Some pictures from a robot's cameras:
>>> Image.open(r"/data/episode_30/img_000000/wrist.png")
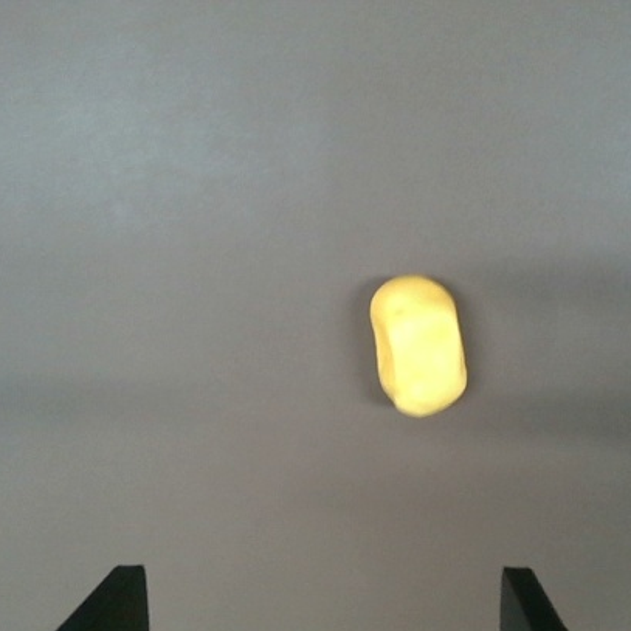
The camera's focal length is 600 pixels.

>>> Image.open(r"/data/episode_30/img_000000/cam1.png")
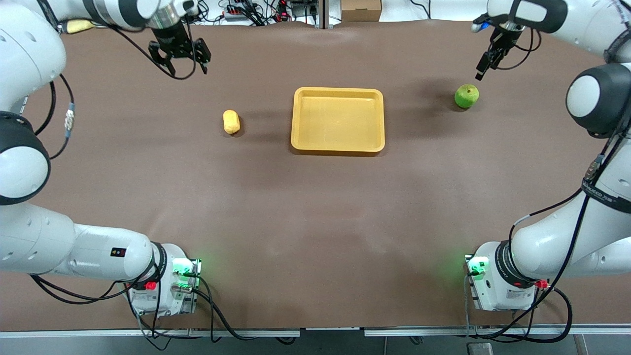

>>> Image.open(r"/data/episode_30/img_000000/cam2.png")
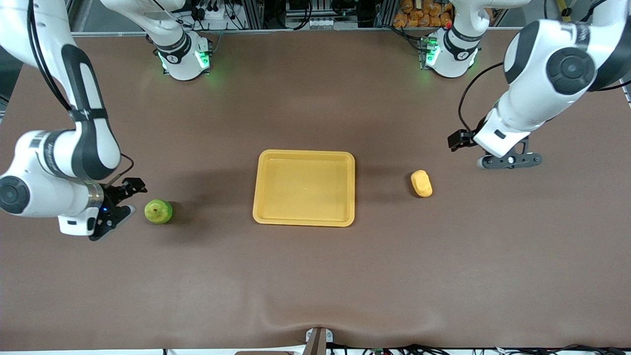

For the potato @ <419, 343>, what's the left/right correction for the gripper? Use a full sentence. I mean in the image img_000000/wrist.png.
To be in line with the potato @ <419, 343>, the fingertips should slide 1.8 inches right.
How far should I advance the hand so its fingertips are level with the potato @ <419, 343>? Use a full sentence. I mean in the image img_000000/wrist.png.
The approach-axis offset between the TCP and the potato @ <419, 343> is 8.7 inches.
